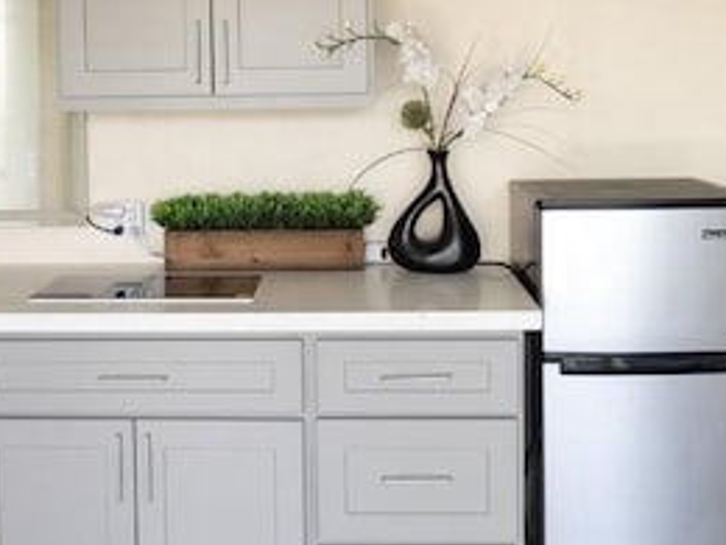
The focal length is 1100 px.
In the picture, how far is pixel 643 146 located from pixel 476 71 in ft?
1.55

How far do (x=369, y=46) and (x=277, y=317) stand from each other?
68 centimetres

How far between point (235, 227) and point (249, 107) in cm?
34

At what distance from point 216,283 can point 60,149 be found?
612 mm

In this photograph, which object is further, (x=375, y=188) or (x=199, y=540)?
(x=375, y=188)

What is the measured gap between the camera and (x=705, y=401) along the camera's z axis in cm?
246

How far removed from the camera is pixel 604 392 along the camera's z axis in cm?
244

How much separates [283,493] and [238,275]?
1.96 ft

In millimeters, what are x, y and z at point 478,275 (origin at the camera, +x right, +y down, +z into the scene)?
(281, 2, 2758)

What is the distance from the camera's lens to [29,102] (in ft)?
9.34

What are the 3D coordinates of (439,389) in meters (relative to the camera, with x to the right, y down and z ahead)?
(0.16, 0.24, 2.39)

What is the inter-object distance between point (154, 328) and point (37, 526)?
52 centimetres

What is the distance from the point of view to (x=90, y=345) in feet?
7.75

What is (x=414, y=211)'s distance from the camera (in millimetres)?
2767

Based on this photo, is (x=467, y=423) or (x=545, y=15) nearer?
(x=467, y=423)

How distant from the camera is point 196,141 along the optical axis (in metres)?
2.88

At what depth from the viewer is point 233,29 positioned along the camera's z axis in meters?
2.53

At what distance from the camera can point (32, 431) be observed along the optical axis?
2384 millimetres

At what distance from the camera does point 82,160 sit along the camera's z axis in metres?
2.87

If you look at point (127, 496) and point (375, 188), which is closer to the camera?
point (127, 496)

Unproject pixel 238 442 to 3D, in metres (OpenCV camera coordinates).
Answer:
(-0.27, 0.36, 2.40)
